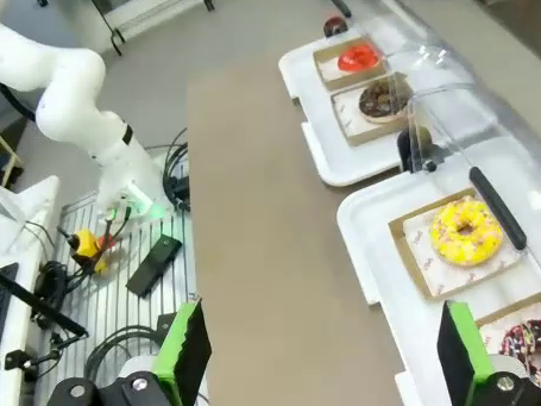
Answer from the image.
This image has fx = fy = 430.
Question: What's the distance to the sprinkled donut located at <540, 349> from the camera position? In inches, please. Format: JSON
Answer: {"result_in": 15.1}

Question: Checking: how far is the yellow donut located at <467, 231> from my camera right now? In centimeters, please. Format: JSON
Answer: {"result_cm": 53.3}

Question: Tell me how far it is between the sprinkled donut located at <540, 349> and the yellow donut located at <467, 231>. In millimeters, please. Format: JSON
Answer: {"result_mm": 195}

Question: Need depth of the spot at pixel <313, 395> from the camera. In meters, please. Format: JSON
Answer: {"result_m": 0.491}

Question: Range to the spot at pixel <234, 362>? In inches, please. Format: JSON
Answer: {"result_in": 22.0}

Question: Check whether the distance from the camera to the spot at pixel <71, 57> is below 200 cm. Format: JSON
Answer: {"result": true}

